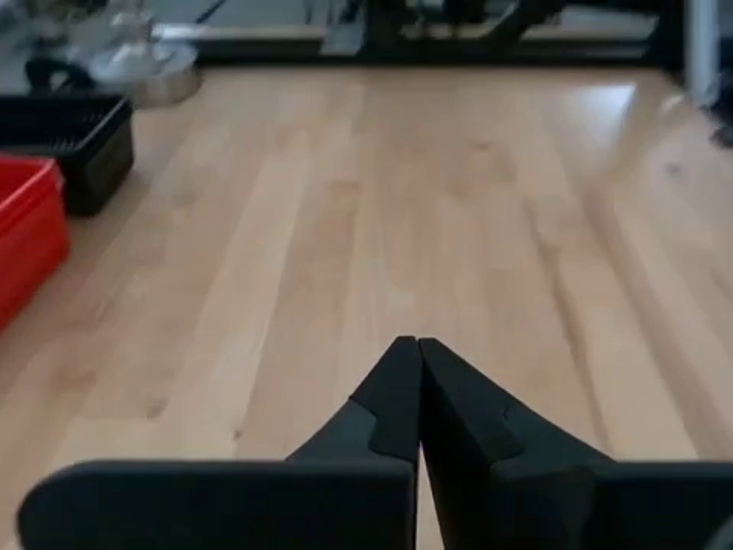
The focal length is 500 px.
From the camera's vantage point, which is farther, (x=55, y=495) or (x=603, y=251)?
(x=603, y=251)

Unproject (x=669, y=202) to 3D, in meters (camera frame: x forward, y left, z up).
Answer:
(0.408, -0.253, 0.061)

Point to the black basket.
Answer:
(31, 136)

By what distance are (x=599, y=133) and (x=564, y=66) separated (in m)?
0.188

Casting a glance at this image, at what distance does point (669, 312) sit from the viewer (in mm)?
313

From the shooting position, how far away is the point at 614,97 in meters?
0.568

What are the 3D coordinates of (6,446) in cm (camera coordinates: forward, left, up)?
(25.6, 18.7, -9.0)

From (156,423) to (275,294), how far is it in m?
0.111

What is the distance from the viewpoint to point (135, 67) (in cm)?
55.9

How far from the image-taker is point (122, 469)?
3.5cm

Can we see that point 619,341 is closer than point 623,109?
Yes

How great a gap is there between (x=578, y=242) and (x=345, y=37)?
1.554 ft

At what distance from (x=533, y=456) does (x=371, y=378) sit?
0.107 feet

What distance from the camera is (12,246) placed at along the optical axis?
30.9 cm

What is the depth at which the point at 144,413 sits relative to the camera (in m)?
0.269

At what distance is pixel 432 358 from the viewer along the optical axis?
0.094m

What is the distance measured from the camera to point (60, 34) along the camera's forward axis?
2.998m

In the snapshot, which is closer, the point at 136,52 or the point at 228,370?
the point at 228,370
